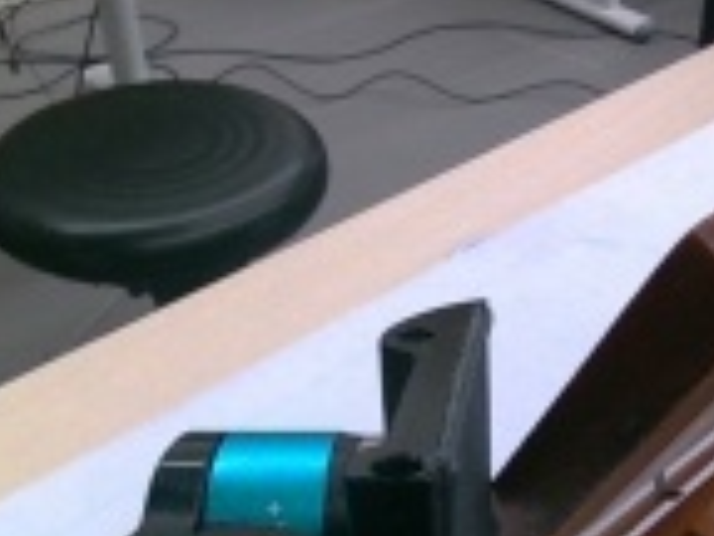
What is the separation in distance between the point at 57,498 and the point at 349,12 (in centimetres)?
216.4

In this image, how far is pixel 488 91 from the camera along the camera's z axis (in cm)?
211.6

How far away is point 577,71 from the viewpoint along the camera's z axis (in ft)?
7.130

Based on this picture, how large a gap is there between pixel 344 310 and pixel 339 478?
39.0 cm

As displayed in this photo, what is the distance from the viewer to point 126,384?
17.34 inches

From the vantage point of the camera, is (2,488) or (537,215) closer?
(2,488)

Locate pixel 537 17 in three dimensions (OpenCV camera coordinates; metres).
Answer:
(0.402, -0.547, 2.393)

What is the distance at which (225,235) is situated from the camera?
96.9cm

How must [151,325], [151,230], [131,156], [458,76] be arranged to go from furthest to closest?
[458,76]
[131,156]
[151,230]
[151,325]

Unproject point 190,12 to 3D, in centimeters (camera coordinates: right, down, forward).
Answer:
(-33.7, -53.7, 245.8)

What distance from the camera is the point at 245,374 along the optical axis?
424 mm

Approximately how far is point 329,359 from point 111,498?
0.322ft

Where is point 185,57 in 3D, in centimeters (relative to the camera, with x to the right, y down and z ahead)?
(-32.3, -41.0, 227.2)

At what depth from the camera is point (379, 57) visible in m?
2.254

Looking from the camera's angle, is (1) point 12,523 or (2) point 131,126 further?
(2) point 131,126

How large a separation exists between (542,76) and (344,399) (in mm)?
1831

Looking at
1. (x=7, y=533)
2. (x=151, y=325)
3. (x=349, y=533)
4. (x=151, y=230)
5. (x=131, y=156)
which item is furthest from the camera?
(x=131, y=156)

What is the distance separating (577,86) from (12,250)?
1.383 m

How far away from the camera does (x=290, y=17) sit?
7.935 ft

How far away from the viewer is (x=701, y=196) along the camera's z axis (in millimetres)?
517

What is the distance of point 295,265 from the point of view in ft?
1.689

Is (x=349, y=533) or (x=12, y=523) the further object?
(x=12, y=523)

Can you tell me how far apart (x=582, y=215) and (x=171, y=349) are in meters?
0.196
